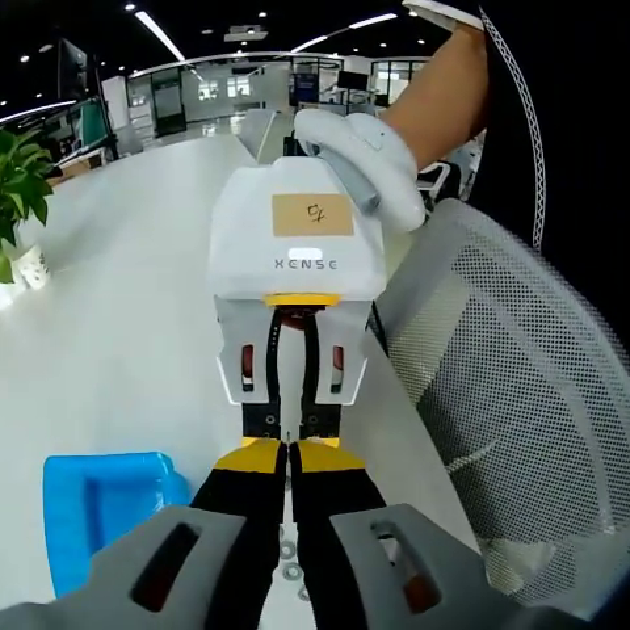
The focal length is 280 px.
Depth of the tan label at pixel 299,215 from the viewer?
The tan label at pixel 299,215 is at a depth of 8.1cm.
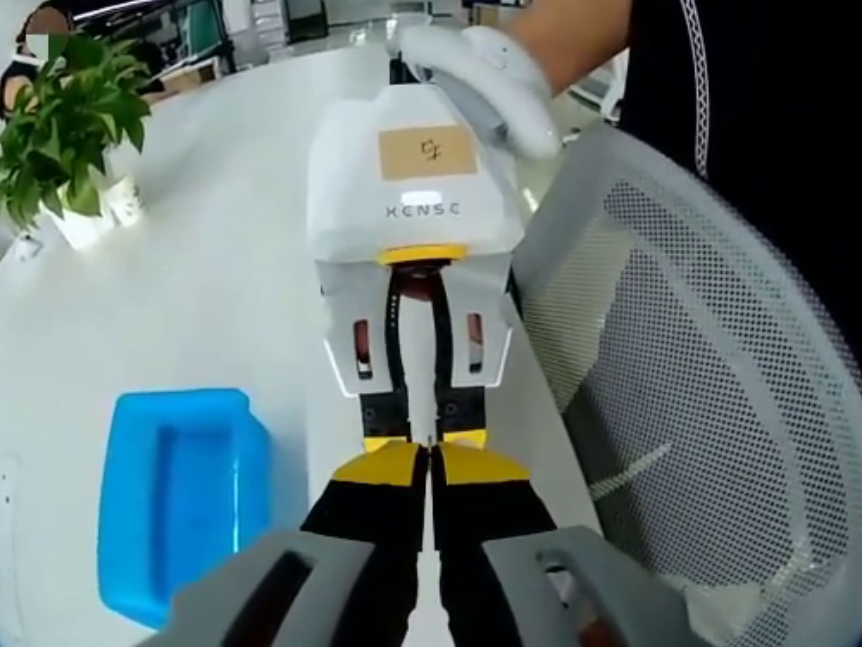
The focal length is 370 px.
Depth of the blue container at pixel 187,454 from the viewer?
The blue container at pixel 187,454 is at a depth of 21.1cm.
